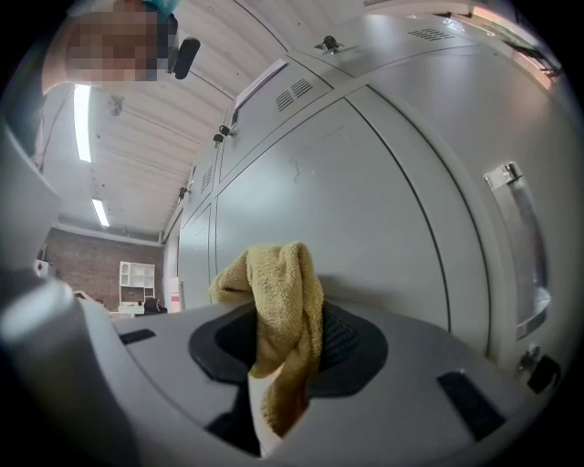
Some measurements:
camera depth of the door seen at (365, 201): 0.094 m
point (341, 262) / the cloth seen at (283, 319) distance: 0.057 m
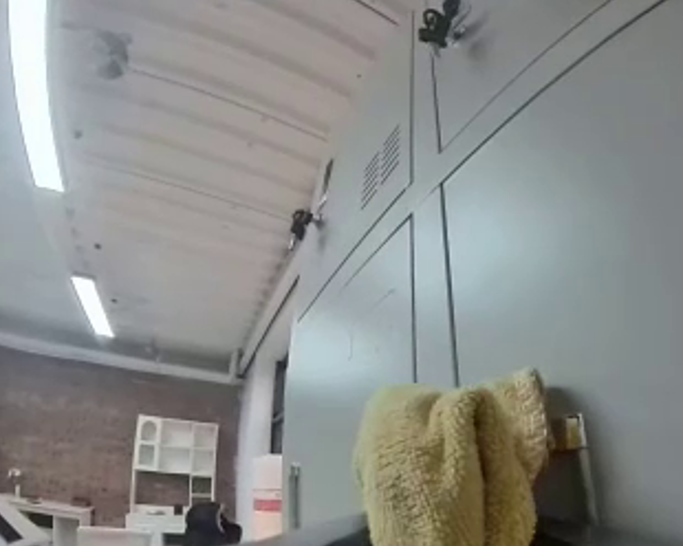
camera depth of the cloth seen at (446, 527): 0.056 m
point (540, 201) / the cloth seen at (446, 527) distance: 0.121 m
